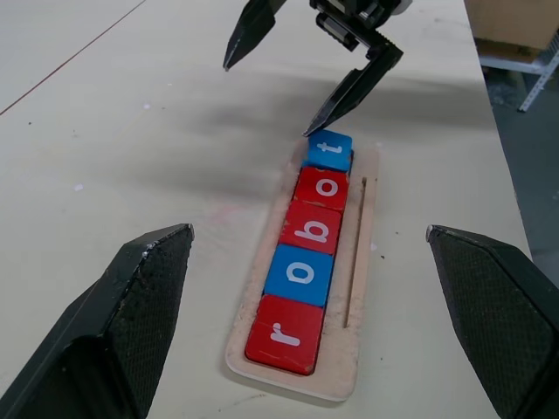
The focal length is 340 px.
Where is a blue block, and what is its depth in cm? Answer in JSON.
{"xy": [300, 274], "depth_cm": 16.4}
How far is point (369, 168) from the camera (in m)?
0.22
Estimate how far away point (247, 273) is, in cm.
16.8
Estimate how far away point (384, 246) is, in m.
0.19
